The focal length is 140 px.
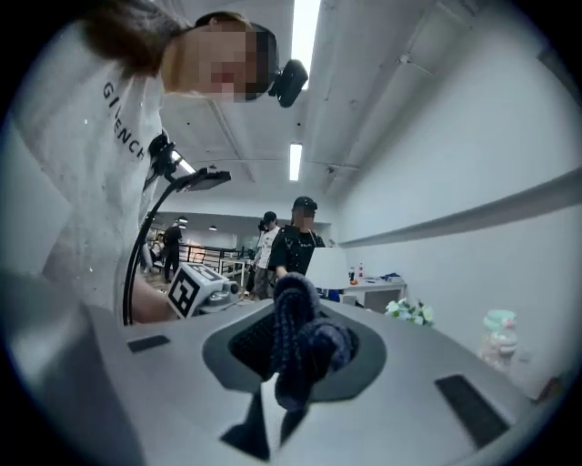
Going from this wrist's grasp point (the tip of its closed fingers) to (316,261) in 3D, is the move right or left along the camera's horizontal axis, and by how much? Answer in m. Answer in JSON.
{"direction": "right", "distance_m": 0.104}

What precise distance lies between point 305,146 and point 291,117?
0.695 meters

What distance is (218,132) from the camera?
240.5 centimetres

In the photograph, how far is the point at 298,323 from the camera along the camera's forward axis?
0.080m

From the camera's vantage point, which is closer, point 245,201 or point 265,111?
point 265,111

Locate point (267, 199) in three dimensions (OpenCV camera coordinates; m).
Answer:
(-0.863, -1.027, 4.283)

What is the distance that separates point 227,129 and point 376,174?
2991 millimetres

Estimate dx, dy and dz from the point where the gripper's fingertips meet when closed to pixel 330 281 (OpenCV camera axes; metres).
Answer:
(0.151, 0.147, 0.416)

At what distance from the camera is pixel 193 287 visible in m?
0.138

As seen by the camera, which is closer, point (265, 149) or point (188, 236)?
point (265, 149)

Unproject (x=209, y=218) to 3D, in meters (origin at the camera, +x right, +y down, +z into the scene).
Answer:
(-2.951, -0.448, 4.299)

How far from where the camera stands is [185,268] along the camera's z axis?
0.151 meters

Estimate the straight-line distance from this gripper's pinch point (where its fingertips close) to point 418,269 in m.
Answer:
2.007

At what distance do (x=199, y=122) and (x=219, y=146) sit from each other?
0.783 meters

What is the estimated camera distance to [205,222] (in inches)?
168.82

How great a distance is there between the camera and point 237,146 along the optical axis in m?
2.781

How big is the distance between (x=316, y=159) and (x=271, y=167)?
4.156ft

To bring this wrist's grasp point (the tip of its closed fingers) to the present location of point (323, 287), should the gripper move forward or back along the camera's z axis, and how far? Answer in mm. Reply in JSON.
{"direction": "forward", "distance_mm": 410}

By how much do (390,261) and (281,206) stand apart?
10.928 feet

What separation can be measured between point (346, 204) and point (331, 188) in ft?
2.417

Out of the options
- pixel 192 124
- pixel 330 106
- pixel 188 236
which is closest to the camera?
pixel 330 106

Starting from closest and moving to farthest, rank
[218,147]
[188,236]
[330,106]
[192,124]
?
[330,106] < [192,124] < [218,147] < [188,236]

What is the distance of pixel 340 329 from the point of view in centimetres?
6.5

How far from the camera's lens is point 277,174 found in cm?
383.9

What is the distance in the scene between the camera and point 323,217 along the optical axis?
4.224m

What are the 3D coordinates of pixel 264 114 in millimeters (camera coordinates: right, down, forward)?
(-553, -2126, 2001)

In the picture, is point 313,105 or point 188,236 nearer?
point 313,105
